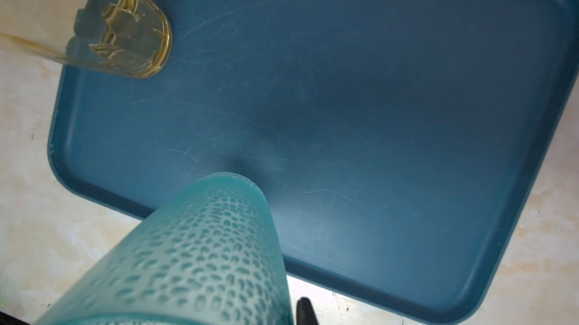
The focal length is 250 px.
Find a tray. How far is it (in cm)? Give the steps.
Pixel: (364, 81)
Endpoints: (172, 29), (539, 165)
Apparent size = √((539 - 172)² + (165 - 29)²) = 391 px
Physical size ≈ 30.6 cm
Distance = focal length · physical size / apparent size = 250 · 30.6 / 391 = 19.6 cm
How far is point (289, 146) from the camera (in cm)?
20.8
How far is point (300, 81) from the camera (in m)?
0.203
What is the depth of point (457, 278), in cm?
21.4
